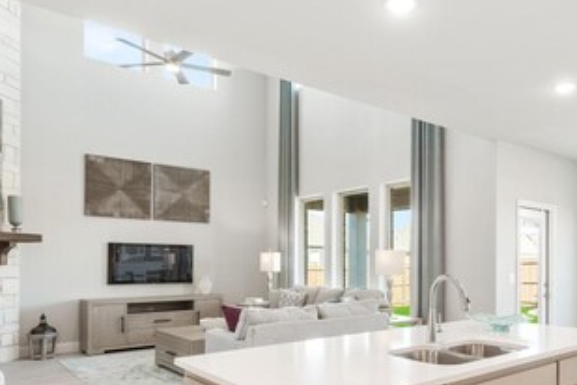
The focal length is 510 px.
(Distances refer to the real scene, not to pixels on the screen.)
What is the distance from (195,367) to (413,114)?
11.4 feet

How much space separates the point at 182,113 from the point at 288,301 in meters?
3.62

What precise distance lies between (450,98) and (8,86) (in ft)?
17.9

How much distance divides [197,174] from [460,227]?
15.5 feet

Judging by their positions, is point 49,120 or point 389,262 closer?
point 389,262

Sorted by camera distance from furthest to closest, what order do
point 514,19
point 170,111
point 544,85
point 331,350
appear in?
1. point 170,111
2. point 544,85
3. point 514,19
4. point 331,350

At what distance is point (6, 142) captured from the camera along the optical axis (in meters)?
7.11

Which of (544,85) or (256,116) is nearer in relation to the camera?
(544,85)

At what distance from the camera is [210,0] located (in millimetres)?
2991

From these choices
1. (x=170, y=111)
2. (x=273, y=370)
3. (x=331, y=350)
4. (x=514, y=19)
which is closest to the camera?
(x=273, y=370)

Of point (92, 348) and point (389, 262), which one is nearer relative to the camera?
point (389, 262)

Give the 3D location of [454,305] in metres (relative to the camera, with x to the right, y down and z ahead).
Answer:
(1.98, 1.34, 5.67)

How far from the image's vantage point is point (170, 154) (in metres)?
8.76

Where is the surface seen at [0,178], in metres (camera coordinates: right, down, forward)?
(-3.28, -0.08, 6.98)

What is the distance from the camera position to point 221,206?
913 centimetres

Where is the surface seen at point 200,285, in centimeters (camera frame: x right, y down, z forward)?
(-133, 153, 847)

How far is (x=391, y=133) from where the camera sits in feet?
23.6

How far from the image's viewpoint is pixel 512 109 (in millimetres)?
4382

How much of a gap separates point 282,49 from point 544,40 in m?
1.64

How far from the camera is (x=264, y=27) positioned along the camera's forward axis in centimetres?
323

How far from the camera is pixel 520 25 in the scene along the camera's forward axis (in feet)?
9.42

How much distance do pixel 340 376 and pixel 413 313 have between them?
4.48m

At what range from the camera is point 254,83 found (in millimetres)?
9688
